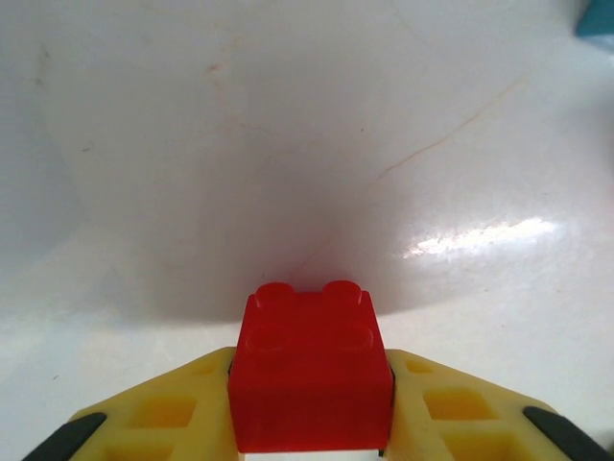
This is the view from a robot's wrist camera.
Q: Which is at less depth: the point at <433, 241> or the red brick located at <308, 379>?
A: red brick located at <308, 379>
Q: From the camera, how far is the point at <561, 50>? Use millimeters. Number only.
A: 79
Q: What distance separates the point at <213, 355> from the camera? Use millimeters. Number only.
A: 87
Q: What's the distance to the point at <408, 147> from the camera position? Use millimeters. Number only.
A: 86
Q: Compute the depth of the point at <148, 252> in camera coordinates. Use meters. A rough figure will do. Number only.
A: 0.09
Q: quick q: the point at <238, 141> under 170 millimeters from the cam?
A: yes
